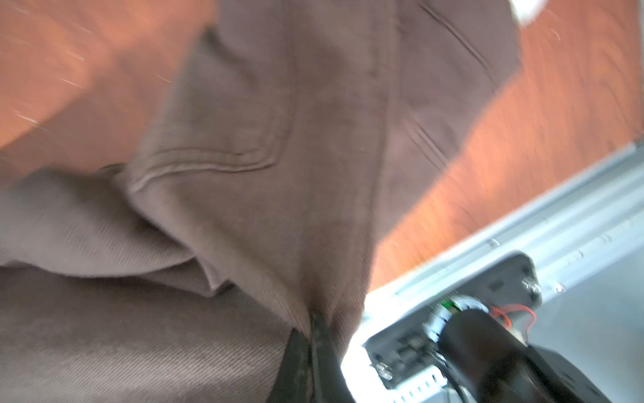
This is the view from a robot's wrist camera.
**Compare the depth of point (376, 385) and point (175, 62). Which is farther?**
Point (376, 385)

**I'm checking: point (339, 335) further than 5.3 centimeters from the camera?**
Yep

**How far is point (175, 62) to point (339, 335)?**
Approximately 19.6 centimeters

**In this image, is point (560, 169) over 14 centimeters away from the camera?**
Yep

